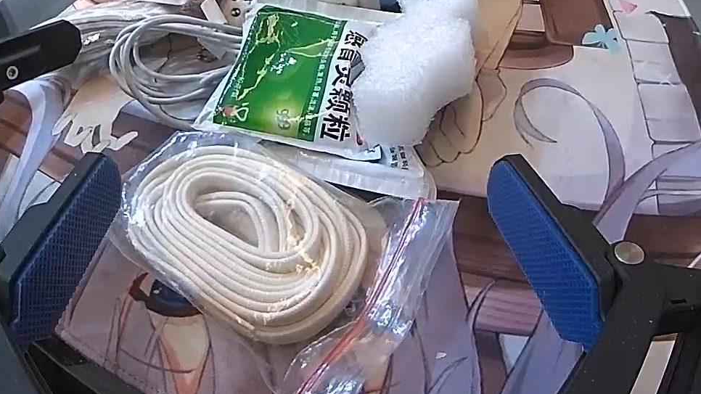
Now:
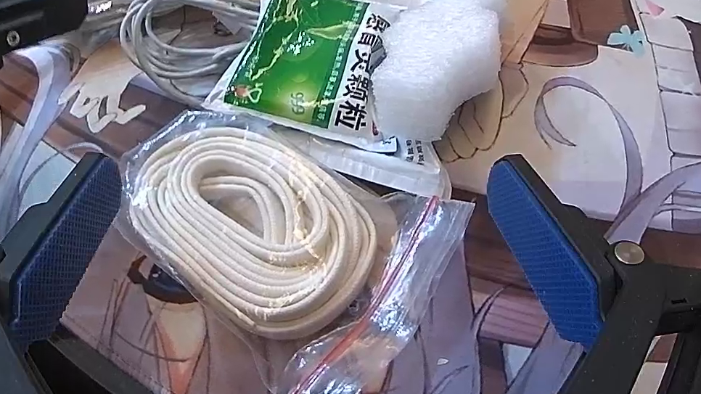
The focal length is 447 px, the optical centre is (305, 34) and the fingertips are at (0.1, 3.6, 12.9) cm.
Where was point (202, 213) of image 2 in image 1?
[198, 227]
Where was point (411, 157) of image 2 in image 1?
[396, 163]
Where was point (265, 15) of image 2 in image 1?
[248, 38]
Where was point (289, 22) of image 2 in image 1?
[270, 44]
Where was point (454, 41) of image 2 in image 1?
[428, 50]
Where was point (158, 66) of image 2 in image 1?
[148, 93]
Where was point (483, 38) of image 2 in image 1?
[456, 46]
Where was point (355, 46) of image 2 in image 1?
[335, 61]
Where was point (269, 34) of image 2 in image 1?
[252, 56]
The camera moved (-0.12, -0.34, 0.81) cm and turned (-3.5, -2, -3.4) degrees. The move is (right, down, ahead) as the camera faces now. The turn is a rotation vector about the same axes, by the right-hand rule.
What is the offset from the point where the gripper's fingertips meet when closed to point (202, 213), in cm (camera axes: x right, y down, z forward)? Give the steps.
Match in image 1: (198, 227)
Lens distortion: too large to triangulate
Depth ≈ 12.8 cm
Right of the camera ≈ -3.2 cm
Down from the camera ≈ 5.5 cm
From the fingertips = (right, down, depth) - fingertips = (-3.2, 5.5, 12.8) - (0.1, 3.6, 12.9) = (-3.3, 1.9, -0.1) cm
Between the fingers? no
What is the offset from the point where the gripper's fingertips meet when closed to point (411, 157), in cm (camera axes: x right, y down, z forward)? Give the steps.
Match in image 1: (396, 163)
Lens distortion: small
Corrected for the turn = (396, 163) rotated by (3.5, 2, 3.4) degrees = (404, 140)
Parallax in y = 140 - 157 = -17 px
Pixels from centre = 140 - 34 = 106 px
Depth = (focal length * move down - pixels from centre * move ahead) / parallax = (447 * (-0.34) - 106 * 0.81) / (-17) = (-151.98 - 85.86) / (-17) = -237.84 / (-17) = 14.0 cm
Right of the camera ≈ 3.5 cm
Down from the camera ≈ 4.0 cm
From the fingertips = (right, down, depth) - fingertips = (3.5, 4.0, 14.0) - (0.1, 3.6, 12.9) = (3.4, 0.4, 1.1) cm
Between the fingers? maybe
